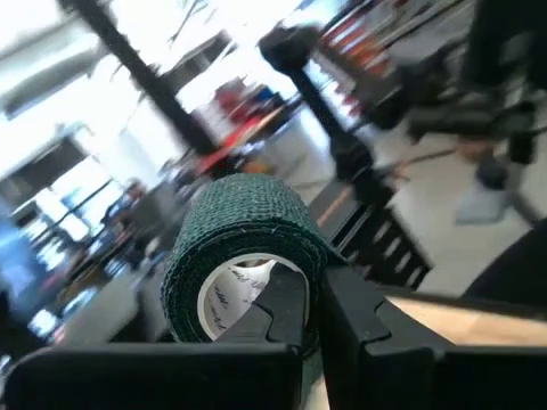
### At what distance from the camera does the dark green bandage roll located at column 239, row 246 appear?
9.9 cm

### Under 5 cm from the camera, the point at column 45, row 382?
Yes

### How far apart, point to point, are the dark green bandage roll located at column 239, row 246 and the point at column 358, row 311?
4.0 cm

